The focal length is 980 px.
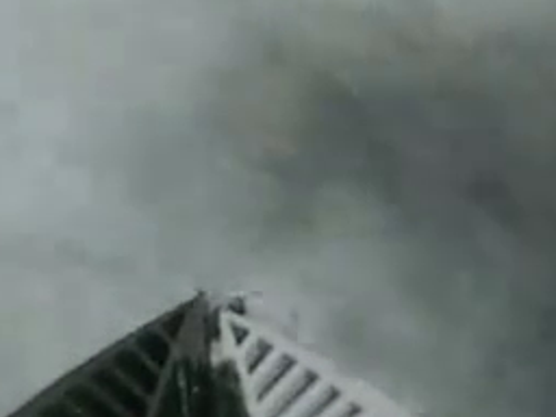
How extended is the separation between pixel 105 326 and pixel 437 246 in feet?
0.257

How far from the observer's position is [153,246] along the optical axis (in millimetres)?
232

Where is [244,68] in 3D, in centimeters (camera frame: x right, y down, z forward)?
(-0.9, -3.6, 24.8)

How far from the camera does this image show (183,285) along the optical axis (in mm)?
225

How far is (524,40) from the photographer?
0.741 feet

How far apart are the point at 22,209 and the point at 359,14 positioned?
3.90 inches

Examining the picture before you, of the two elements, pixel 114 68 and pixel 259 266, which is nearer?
pixel 259 266

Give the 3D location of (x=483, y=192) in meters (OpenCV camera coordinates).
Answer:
(0.044, -0.004, 0.212)

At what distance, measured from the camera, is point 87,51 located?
0.879 feet

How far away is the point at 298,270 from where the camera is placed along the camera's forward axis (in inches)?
8.56

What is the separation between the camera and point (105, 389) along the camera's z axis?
112mm

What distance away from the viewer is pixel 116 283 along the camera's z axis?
231mm

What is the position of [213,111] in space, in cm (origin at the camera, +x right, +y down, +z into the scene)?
(-1.6, -2.4, 24.5)

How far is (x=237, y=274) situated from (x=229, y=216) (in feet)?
0.050

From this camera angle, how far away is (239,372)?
115 millimetres

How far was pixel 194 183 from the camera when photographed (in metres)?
0.237

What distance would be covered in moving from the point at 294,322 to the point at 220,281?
2.1 cm

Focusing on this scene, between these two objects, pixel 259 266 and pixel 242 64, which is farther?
pixel 242 64

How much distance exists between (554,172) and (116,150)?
10.8cm

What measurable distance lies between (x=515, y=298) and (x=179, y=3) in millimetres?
125
